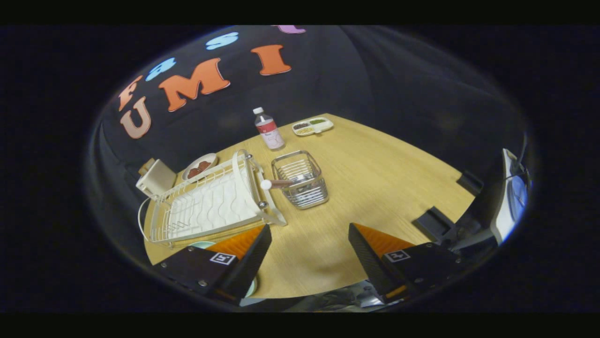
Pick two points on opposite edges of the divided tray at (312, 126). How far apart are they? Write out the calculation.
Real size ≈ 16.5 cm
Opposite edges: (292, 131), (332, 122)
Size in the image = √((332 − 292)² + (131 − 122)²) = 41 px
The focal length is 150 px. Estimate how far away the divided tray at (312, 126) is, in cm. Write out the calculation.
Depth = focal length × real size / size in the image = 150 × 16.5 / 41 = 60.4 cm
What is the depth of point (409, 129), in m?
0.664
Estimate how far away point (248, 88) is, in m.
0.585
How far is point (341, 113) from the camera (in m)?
0.841
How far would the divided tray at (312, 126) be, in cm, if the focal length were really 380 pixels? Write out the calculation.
Depth = focal length × real size / size in the image = 380 × 16.5 / 41 = 152.9 cm
